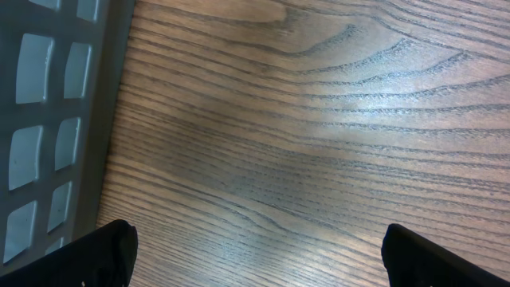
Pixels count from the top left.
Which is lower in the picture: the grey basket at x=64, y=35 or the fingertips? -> The fingertips.
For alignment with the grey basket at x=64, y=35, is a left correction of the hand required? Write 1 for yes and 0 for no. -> 1
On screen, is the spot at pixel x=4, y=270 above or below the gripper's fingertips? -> Below.
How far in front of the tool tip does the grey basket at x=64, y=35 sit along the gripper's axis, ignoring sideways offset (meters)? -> 0.046 meters.
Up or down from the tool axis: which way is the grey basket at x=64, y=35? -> Up.
